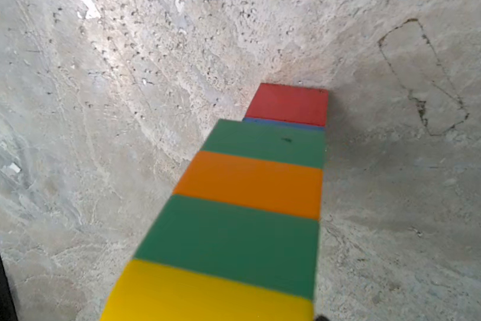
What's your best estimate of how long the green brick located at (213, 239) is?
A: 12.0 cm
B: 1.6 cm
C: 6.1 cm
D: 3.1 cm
D: 3.1 cm
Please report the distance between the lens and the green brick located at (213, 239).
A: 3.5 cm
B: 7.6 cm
B: 7.6 cm
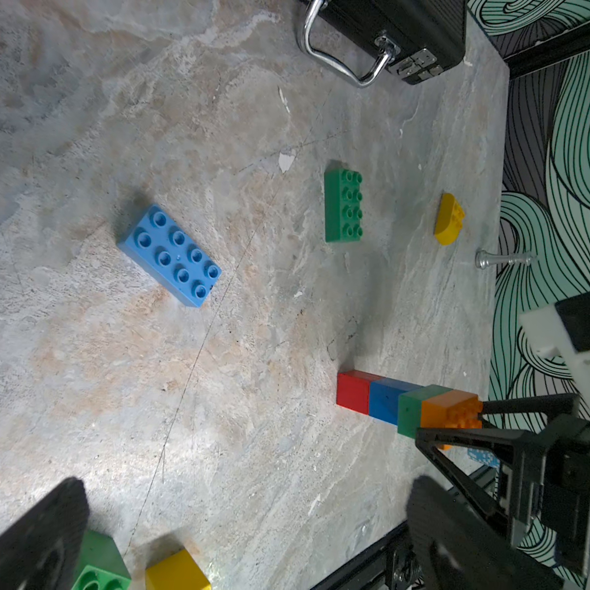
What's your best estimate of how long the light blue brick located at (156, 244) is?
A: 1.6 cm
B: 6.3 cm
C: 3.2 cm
B: 6.3 cm
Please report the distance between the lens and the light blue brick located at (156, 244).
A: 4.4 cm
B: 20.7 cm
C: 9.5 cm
B: 20.7 cm
